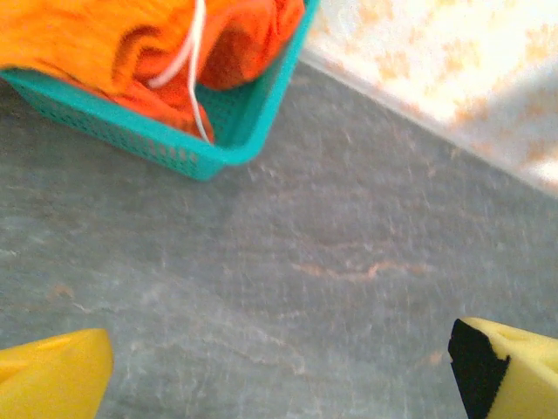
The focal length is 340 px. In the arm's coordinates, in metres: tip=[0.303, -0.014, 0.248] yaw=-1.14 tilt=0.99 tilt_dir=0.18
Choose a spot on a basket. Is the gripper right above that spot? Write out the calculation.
Basket: pixel (217, 148)
Going straight down, the gripper lands at: (185, 374)
Error right in the picture ≈ -0.005 m, after correcting for the viewing angle (in raw pixels, the point is right of the landing spot)
Error up in the picture ≈ 0.161 m
Picture right, in the arm's axes = (cos(yaw), sin(yaw)) = (cos(-1.14), sin(-1.14)) = (0.418, -0.909)
Picture up, in the arm's axes = (-sin(yaw), cos(yaw)) = (0.909, 0.418)
Move = error right × picture right + error up × picture up = -0.005 × (0.418, -0.909) + 0.161 × (0.909, 0.418) = (0.144, 0.072) m
Goal = tip + move = (0.303, -0.014) + (0.144, 0.072) = (0.447, 0.058) m
Length of the move = √(0.144² + 0.072²) = 0.161 m
Lined up (within 0.02 m)? 0.161 ≥ 0.02, so no
